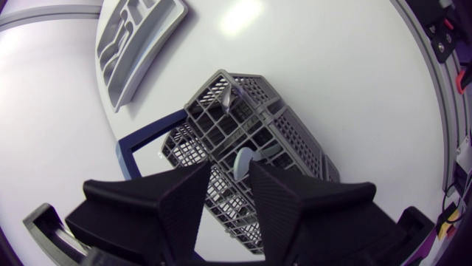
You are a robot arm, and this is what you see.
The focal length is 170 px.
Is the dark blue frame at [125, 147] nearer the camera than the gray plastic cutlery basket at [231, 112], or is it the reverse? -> dark blue frame
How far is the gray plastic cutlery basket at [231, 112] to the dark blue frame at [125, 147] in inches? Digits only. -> 3.8
